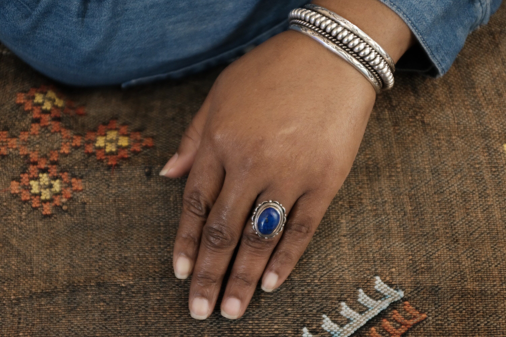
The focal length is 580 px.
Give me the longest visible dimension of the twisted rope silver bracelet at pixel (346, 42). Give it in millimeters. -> Approximately 67 millimeters
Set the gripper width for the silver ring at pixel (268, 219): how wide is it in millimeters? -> Approximately 21 millimeters
